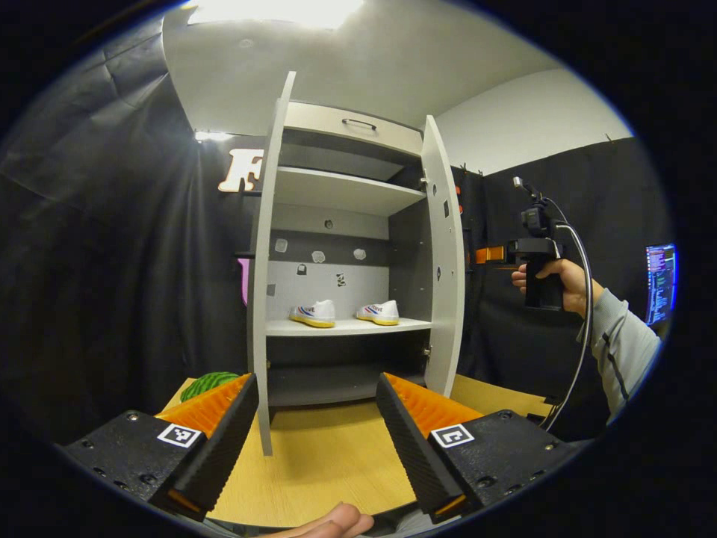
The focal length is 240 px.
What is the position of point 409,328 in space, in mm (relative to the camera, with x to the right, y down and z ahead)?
(138, 174, 598)

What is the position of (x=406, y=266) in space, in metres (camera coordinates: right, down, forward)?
(0.163, -0.010, 0.791)

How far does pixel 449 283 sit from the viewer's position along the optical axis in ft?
1.807

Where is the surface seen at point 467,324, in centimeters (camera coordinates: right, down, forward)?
(64.1, 35.6, 125.1)

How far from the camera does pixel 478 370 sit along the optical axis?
1.231 m

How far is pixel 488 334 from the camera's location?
1.263 m

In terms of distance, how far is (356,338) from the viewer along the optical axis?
0.813 metres

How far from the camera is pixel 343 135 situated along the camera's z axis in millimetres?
614

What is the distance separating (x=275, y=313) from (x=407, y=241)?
0.508m

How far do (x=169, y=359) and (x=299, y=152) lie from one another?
1.007m

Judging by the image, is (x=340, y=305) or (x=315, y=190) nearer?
(x=315, y=190)

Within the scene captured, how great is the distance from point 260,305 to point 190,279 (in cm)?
85.9

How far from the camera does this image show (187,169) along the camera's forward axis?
2.676 ft

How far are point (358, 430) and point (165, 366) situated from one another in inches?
29.29

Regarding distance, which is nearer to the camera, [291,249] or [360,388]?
[360,388]

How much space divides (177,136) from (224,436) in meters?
1.131

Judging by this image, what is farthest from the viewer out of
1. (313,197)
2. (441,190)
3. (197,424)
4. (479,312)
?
(479,312)

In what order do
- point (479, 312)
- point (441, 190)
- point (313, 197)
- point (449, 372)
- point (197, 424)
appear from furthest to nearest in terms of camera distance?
point (479, 312) > point (313, 197) > point (441, 190) > point (449, 372) > point (197, 424)

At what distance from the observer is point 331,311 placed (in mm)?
568

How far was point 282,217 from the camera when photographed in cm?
74.4

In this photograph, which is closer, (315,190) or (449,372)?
(449,372)

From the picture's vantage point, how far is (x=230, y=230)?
949 mm

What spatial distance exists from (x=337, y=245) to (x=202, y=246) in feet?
2.019
